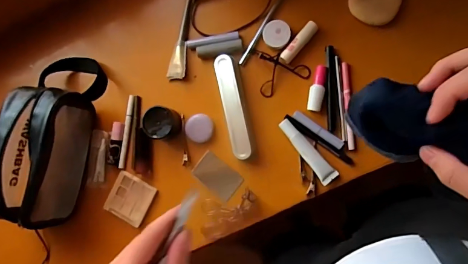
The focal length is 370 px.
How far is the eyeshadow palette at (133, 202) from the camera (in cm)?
61.7
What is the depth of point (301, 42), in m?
0.579
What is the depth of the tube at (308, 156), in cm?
57.3
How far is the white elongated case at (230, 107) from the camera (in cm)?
59.2
